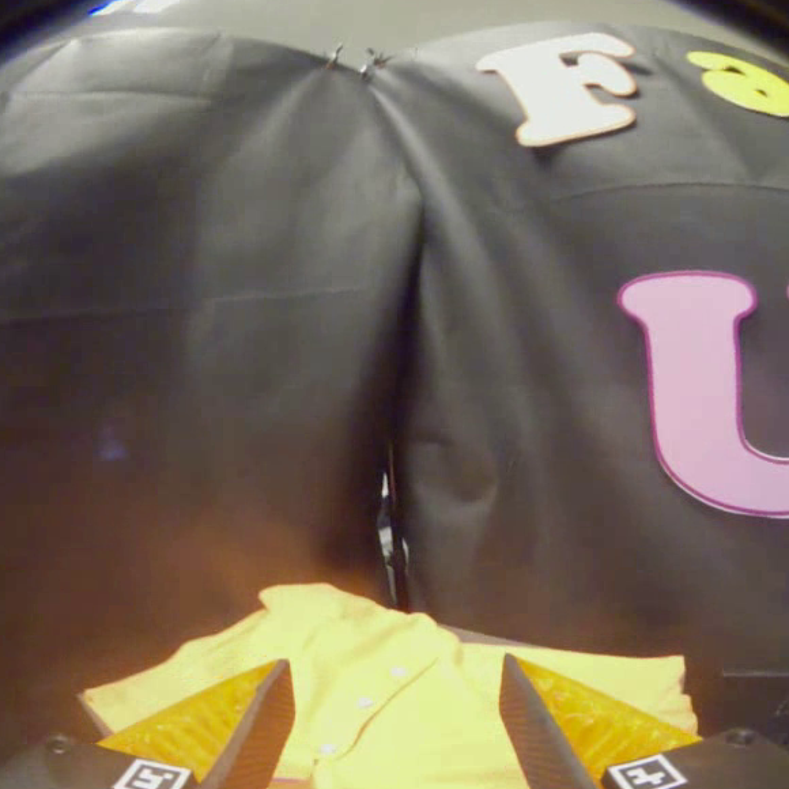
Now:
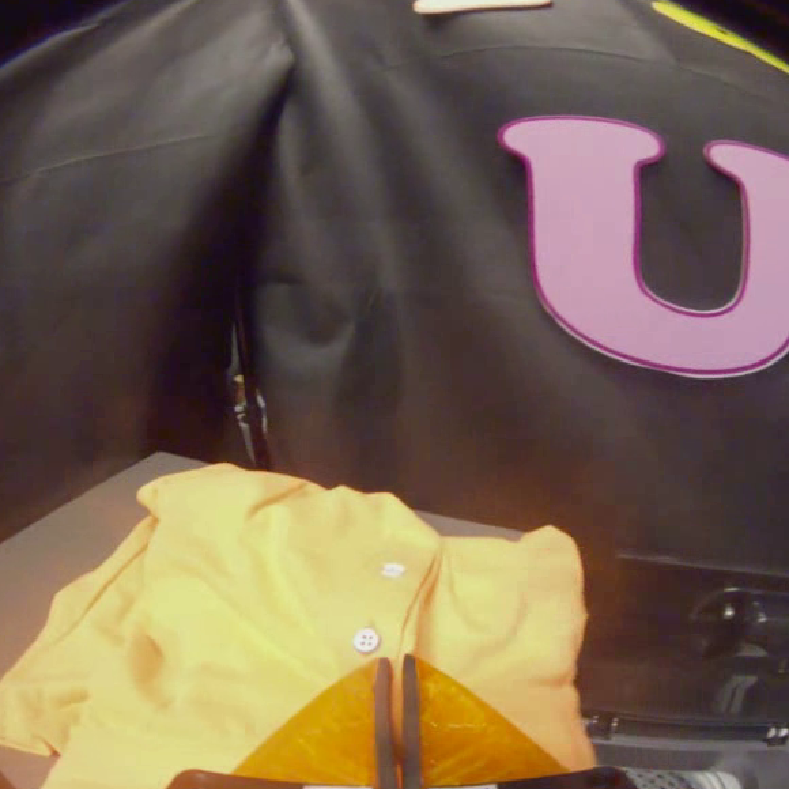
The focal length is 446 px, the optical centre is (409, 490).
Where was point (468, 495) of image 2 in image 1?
[591, 636]
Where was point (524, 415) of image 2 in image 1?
[644, 564]
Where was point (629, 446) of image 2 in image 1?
[733, 587]
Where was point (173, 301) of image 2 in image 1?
[343, 455]
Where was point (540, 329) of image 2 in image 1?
[661, 491]
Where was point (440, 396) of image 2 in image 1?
[571, 548]
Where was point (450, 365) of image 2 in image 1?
[581, 520]
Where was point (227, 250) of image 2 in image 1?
[389, 413]
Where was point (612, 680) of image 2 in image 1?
hidden
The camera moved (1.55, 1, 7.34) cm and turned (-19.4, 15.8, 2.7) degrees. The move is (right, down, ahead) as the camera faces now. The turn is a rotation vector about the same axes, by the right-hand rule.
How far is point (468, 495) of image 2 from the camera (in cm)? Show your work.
In image 1: (591, 636)
Lens distortion: too large to triangulate
Depth by eye: about 55.4 cm
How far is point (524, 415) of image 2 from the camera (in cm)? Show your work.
In image 1: (644, 564)
Lens distortion: too large to triangulate
Depth by eye: about 46.9 cm
